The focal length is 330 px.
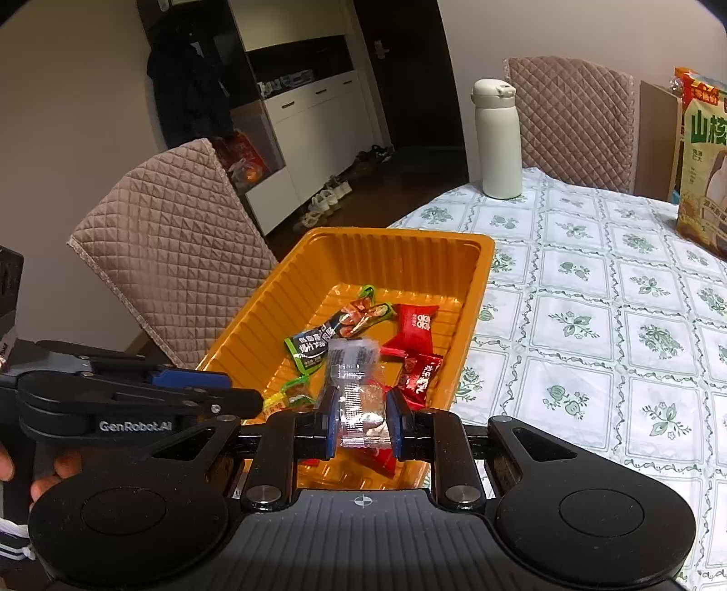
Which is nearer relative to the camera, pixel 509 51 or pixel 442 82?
pixel 509 51

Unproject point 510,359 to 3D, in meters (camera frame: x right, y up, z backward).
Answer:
(0.130, -0.040, -0.279)

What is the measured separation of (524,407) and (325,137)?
251.6cm

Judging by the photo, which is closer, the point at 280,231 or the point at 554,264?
the point at 554,264

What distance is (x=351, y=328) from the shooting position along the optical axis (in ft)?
1.082

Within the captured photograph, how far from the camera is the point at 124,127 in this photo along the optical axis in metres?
1.318

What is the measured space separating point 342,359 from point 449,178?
7.570 ft

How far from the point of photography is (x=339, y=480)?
0.237m

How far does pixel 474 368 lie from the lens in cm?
28.3

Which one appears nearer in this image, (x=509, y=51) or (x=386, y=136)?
(x=509, y=51)

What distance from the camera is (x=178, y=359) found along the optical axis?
0.712m

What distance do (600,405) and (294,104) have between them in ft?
7.839

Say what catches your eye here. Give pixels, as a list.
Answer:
- clear-wrapped snack (361, 409)

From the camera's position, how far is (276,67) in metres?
1.862

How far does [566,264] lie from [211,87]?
2093 mm

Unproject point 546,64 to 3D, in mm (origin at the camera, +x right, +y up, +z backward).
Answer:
(560, 764, -711)

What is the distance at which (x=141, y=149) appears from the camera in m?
1.463

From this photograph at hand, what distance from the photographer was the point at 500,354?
28.5cm
